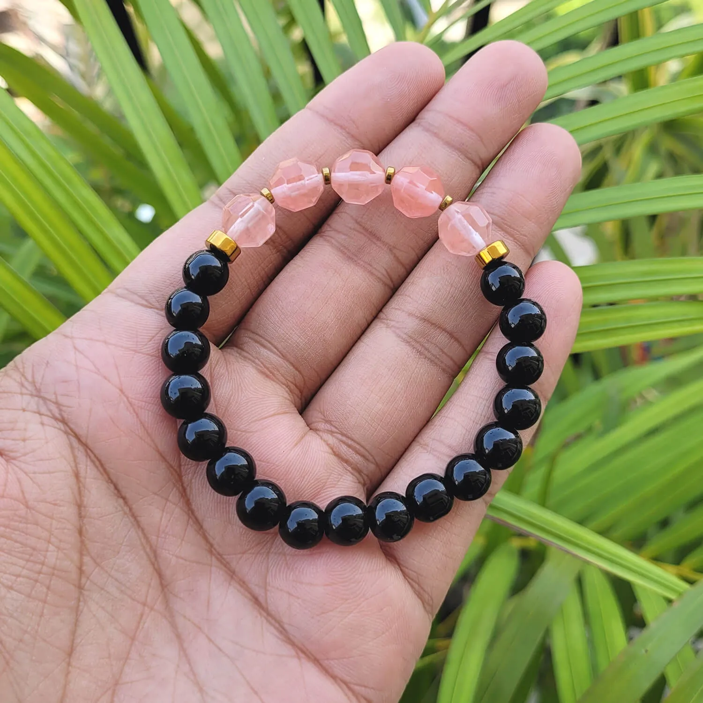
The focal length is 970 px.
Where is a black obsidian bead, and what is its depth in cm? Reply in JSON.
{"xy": [202, 438], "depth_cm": 16.0}
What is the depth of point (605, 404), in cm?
19.1
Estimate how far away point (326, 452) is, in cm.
16.9
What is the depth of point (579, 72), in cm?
17.5
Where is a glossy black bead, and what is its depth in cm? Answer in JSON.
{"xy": [231, 472], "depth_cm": 16.0}
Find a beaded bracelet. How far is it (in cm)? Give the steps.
Pixel: (422, 489)
Edges: (290, 545), (408, 168)
Size in the image = √((408 − 290)² + (545 − 168)²) = 395 px
Physical size ≈ 6.8 cm
Depth = focal length × physical size / size in the image = 970 × 6.8 / 395 = 16.7 cm
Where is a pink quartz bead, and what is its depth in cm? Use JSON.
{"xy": [358, 176], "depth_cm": 17.5}
